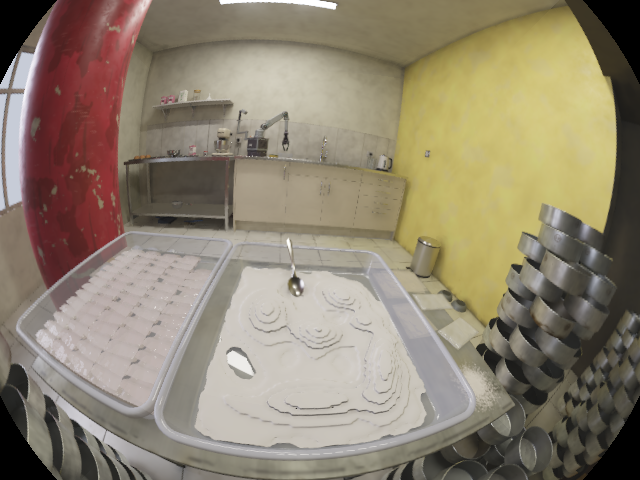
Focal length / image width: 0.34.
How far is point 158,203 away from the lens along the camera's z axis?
102.27 inches

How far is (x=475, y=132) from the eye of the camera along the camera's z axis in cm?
141.7

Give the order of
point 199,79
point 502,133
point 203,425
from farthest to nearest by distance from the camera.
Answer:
point 199,79 → point 502,133 → point 203,425

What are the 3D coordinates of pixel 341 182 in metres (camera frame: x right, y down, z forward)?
(0.251, -0.672, 2.438)

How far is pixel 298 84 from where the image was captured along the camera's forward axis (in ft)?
7.79

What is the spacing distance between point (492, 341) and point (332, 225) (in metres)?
2.23

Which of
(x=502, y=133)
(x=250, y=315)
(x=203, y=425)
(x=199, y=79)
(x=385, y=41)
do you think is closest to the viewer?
(x=203, y=425)

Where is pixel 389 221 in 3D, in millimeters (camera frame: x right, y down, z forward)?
(920, -245, 2732)

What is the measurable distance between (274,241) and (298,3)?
264.6cm

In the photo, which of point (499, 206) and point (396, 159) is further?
point (396, 159)

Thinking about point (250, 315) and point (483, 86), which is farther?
point (483, 86)

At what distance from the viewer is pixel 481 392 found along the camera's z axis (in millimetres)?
200

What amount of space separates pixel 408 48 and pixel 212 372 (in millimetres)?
3339

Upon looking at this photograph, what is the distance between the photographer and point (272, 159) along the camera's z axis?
2.18 m

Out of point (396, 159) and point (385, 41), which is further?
point (396, 159)

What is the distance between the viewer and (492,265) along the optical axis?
4.292 feet

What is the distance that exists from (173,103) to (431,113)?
3.28 meters

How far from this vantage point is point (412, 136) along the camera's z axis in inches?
96.71

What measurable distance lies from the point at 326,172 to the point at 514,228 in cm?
196.5

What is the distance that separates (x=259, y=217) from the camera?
8.034ft

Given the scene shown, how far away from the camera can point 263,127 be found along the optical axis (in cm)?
210.6

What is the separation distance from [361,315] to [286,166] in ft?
7.18

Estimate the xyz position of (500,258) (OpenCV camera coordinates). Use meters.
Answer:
(1.385, 0.142, 1.234)
